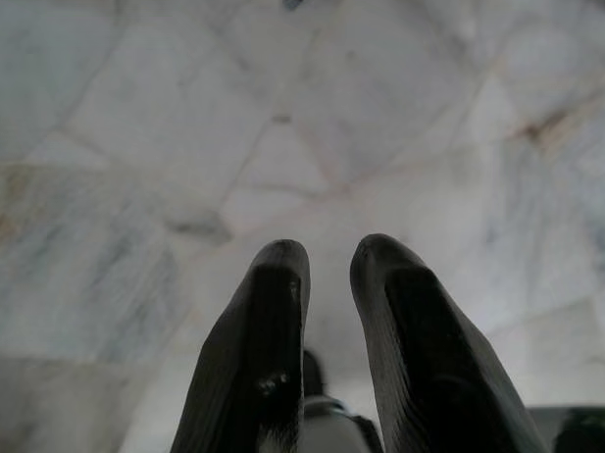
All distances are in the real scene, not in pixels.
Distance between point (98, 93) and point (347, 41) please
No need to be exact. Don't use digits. fifty-two centimetres
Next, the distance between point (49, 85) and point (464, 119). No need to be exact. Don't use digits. eighty-five centimetres
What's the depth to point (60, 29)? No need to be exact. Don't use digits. eighty-three centimetres
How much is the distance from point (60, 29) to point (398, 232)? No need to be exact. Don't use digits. eighty-one centimetres
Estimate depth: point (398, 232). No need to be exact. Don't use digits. seventy-two centimetres
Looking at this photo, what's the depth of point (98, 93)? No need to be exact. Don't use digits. eighty-one centimetres
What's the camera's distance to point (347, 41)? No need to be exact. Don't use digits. eighty-two centimetres
